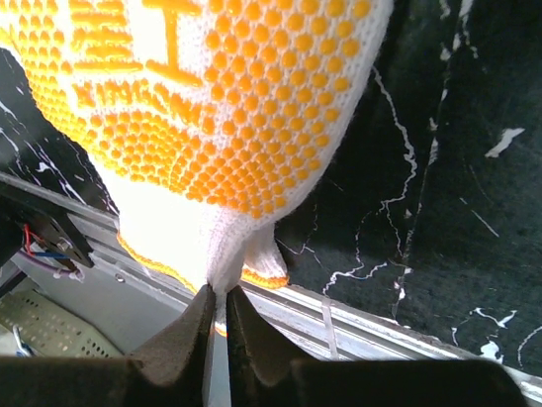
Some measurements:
**camera to the glove distance pls
I need it in meters. Round it. Answer in a sentence.**
From where the picture was taken, the glove is about 0.09m away.

